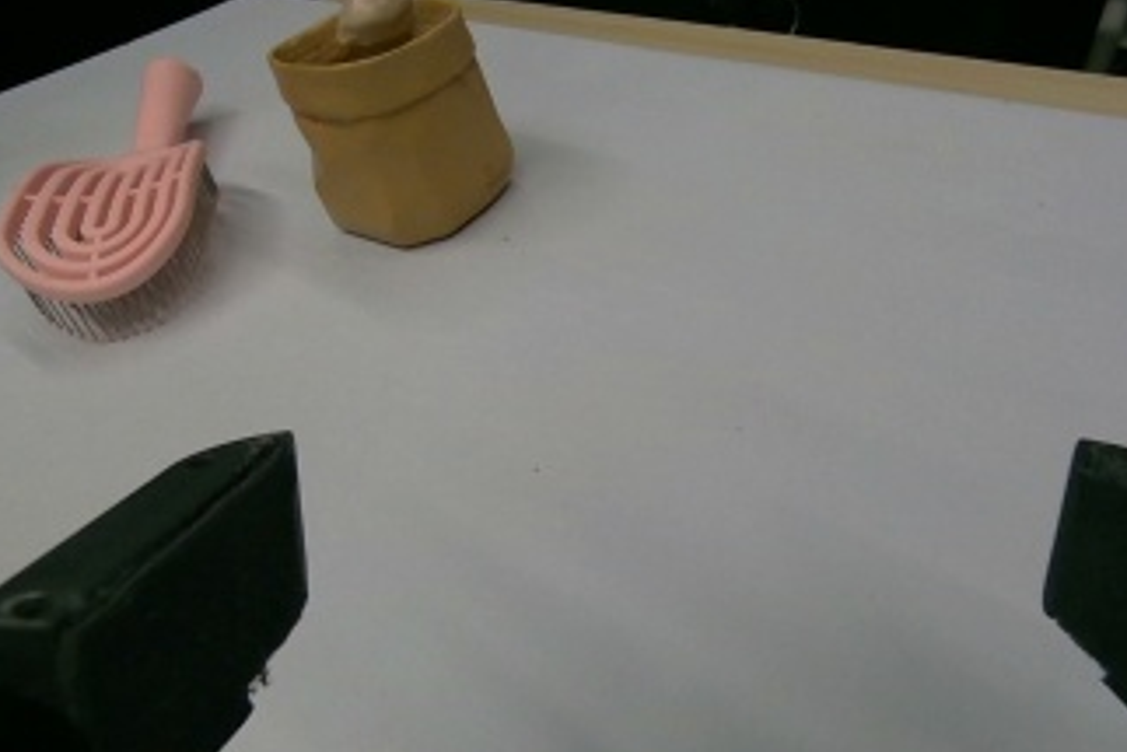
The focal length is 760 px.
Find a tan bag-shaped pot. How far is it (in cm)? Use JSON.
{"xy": [393, 110], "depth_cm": 27.5}
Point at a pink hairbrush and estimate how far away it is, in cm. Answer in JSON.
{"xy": [99, 225], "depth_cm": 30.2}
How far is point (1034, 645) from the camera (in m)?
0.167
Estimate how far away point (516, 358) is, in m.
0.259
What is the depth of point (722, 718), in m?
0.165
